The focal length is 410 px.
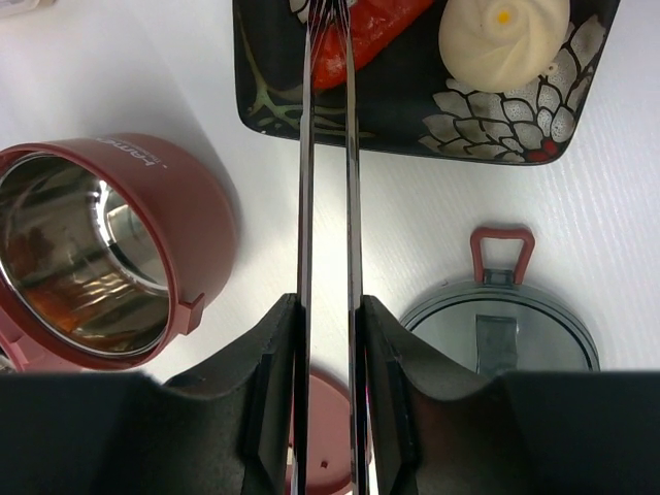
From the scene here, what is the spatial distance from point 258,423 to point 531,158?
20.1 centimetres

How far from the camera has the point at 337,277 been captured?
30.0 centimetres

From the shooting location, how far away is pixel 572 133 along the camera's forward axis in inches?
8.01

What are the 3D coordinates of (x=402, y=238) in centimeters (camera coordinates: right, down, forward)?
(4.7, -0.9, 27.6)

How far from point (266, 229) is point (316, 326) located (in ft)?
0.283

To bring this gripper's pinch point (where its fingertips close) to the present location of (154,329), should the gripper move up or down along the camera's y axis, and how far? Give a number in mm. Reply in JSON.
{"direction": "down", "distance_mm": 33}

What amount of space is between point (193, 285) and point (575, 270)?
9.30 inches

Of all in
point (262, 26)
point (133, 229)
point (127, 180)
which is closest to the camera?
point (127, 180)

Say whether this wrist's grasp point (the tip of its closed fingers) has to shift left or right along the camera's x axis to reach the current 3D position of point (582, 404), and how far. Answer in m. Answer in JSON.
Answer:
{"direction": "right", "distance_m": 0.022}

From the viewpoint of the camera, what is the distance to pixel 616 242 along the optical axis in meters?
0.242

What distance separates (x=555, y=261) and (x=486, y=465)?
0.820 feet

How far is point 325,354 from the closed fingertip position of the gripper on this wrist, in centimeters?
19.1

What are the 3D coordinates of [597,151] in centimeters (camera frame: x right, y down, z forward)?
(15.0, -5.7, 22.7)

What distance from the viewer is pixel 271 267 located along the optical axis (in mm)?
311

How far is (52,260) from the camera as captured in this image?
285 millimetres

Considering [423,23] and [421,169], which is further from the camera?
[421,169]

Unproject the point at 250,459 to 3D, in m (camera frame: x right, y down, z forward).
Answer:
(-0.014, 0.034, 0.066)

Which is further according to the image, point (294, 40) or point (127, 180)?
point (294, 40)

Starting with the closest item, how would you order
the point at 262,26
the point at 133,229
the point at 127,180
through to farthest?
the point at 127,180
the point at 262,26
the point at 133,229

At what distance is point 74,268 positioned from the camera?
11.78 inches

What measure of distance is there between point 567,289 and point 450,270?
0.075m

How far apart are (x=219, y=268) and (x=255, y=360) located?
19.1 centimetres

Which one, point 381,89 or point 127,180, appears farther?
point 381,89

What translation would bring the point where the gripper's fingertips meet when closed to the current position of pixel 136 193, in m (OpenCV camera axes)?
(-0.101, -0.050, 0.060)

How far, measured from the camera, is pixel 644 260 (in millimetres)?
242

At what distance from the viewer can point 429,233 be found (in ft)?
0.885

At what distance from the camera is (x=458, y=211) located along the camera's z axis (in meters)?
0.260
